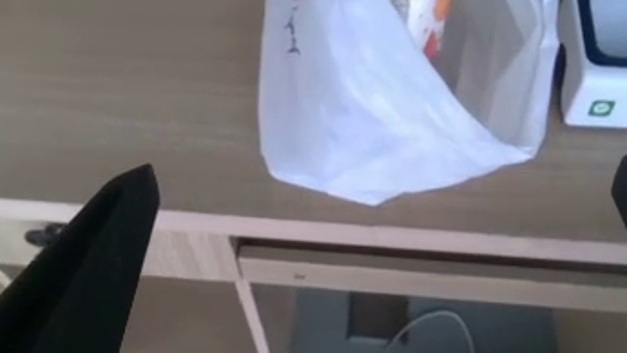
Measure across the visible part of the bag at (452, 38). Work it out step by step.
Physical size ~ 21.3 cm
Edges: (262, 34), (556, 41)
Apparent size = sqrt((556 - 262)**2 + (41 - 34)**2) = 294 px
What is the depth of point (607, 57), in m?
0.462
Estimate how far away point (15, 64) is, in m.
0.536
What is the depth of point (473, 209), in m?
0.454
